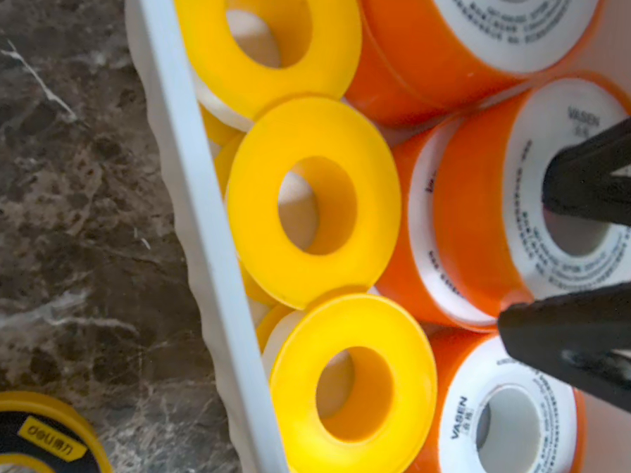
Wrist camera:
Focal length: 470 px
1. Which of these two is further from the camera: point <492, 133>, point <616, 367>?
point <492, 133>
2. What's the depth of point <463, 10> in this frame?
about 14 cm
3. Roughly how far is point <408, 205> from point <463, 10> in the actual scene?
about 5 cm
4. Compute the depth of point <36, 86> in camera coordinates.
about 13 cm
